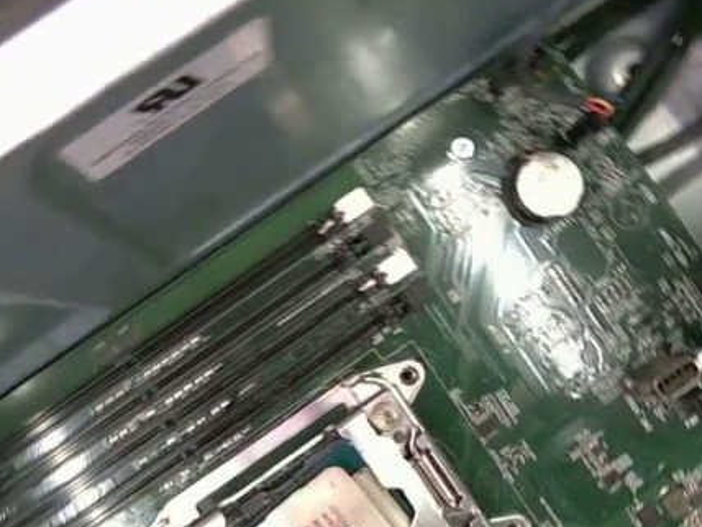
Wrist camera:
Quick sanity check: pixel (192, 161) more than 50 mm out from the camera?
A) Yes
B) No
A
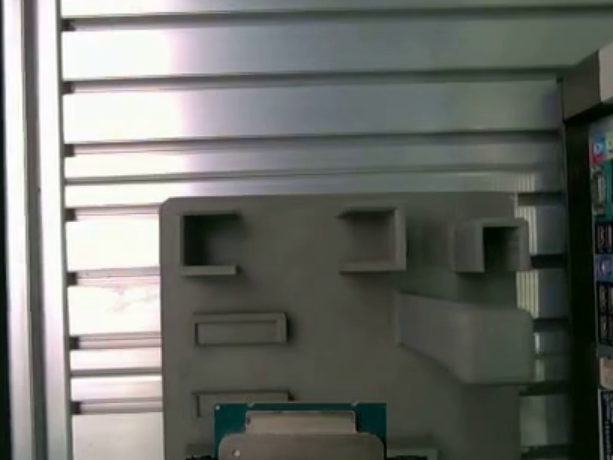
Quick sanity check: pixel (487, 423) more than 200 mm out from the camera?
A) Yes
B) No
A
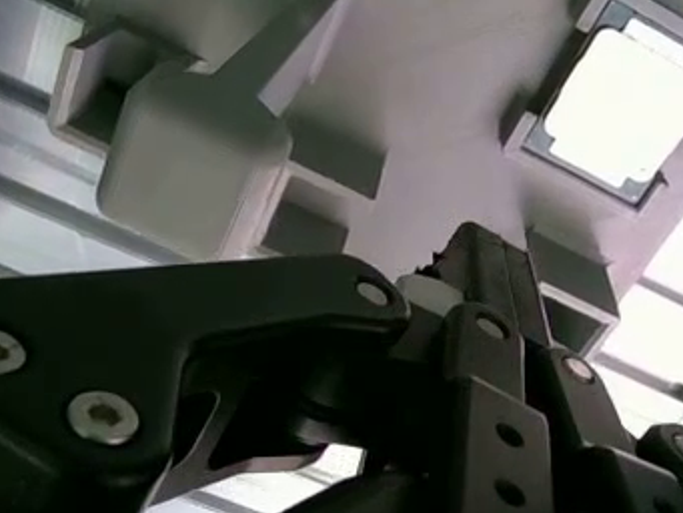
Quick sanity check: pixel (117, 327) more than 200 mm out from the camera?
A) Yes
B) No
B
